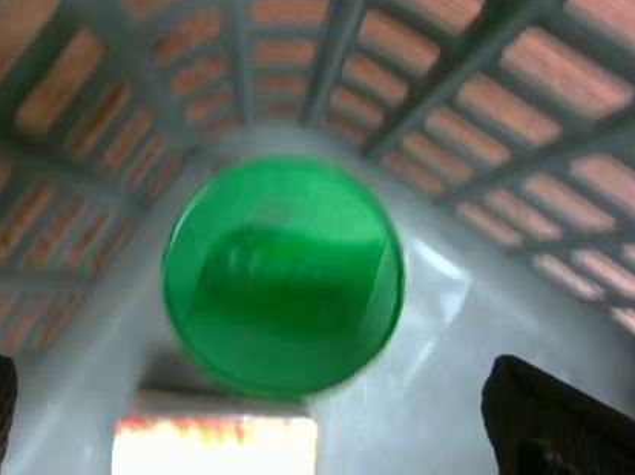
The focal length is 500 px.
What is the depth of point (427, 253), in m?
0.214
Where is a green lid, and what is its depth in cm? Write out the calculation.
Pixel: (282, 265)
Edges: (171, 320), (395, 231)
Size in pixels = √((395 − 171)² + (320 − 231)²) = 241 px
Physical size ≈ 6.7 cm
Depth = focal length × physical size / size in pixels = 500 × 6.7 / 241 = 13.9 cm
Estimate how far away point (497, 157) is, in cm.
14.6
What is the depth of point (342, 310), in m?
0.138
